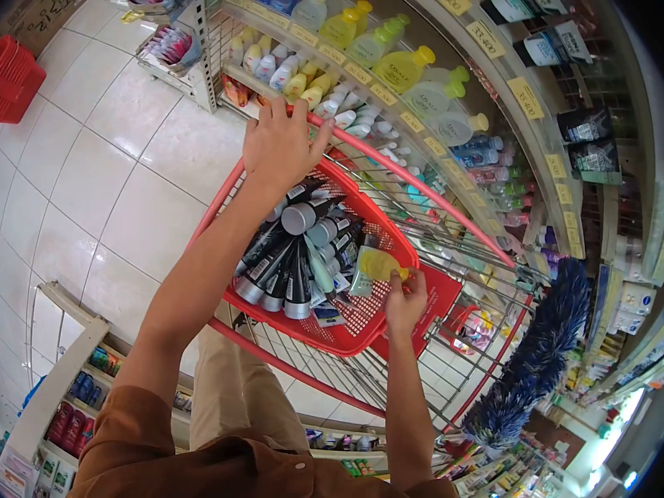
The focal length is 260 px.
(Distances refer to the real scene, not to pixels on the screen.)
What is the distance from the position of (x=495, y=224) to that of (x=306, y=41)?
59.1cm

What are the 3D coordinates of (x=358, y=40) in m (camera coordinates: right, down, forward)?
(0.052, -0.345, 0.318)

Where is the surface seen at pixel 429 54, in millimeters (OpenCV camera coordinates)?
(151, -288, 277)

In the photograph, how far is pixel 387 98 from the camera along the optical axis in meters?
0.405

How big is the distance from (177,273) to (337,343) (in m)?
0.403

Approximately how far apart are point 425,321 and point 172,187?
948mm

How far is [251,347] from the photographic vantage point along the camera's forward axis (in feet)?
1.027

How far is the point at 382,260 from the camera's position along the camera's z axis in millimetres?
493

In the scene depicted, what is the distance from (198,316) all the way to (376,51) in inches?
18.07

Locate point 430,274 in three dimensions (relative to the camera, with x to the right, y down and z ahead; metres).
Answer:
(0.237, 0.059, 0.576)

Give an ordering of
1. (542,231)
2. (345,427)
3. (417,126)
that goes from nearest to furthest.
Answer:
(417,126), (542,231), (345,427)

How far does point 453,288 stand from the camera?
53.9 centimetres

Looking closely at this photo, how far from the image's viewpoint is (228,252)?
0.271 m

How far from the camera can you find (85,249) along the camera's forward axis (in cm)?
67.3

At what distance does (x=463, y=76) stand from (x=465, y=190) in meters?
0.283

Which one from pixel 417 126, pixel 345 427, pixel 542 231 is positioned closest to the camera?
pixel 417 126

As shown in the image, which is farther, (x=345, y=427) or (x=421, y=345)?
(x=345, y=427)

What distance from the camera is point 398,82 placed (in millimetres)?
359

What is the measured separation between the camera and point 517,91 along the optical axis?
21.5 centimetres

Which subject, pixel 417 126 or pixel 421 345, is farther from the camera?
pixel 421 345

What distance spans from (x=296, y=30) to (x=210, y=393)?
0.727m

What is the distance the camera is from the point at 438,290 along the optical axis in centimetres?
55.6
